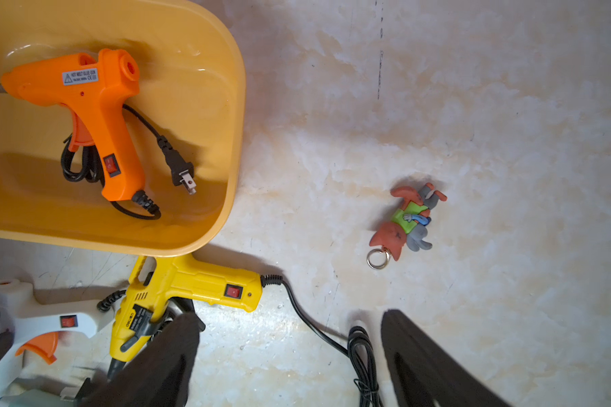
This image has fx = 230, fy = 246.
<question>As a diptych made by cutting this image in two, which panel omits the yellow glue gun near (184, 277), right or left? Format: JSON</question>
<answer>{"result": "right"}</answer>
<question>Someone behind the camera has a finger on the yellow glue gun near (184, 277). Should I tell them to slide it right or left to reach the orange gun near (78, 82)? Format: JSON</question>
<answer>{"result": "left"}</answer>
